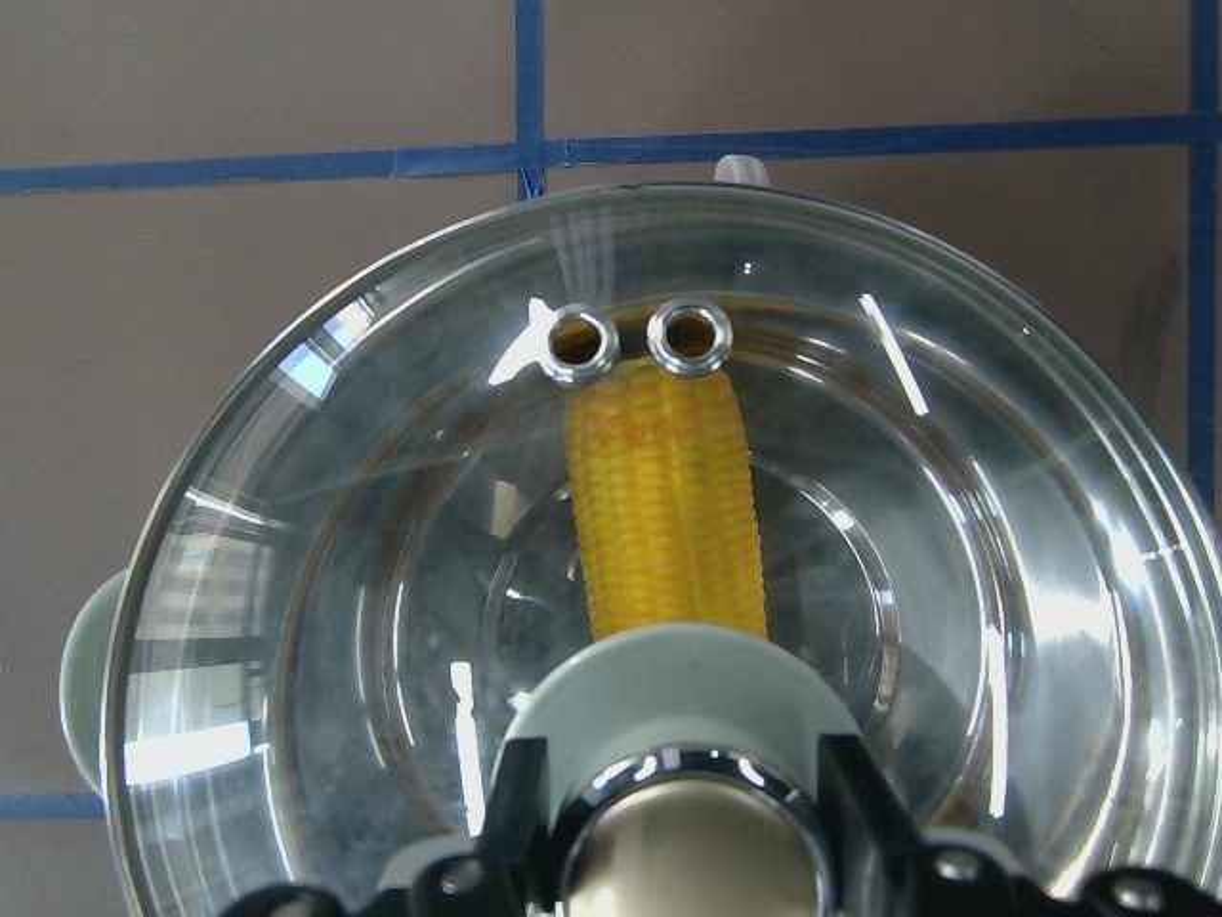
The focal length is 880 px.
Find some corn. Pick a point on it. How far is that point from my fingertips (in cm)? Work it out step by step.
Where the fingertips would meet: at (682, 784), depth ~ 16.0 cm
Corn: at (671, 501), depth ~ 22.9 cm
Ahead = object depth - fingertip depth = 22.9 - 16.0 = 6.9 cm
Right of the fingertips ~ 0.2 cm
Down from the fingertips ~ -4.7 cm
Distance = sqrt(ahead**2 + right**2 + down**2) = sqrt(6.9**2 + 0.2**2 + (-4.7)**2) = 8.4 cm
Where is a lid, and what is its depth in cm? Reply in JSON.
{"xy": [991, 574], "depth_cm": 25.7}
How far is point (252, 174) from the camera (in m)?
0.324
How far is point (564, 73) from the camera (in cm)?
31.9
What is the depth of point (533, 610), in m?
0.292
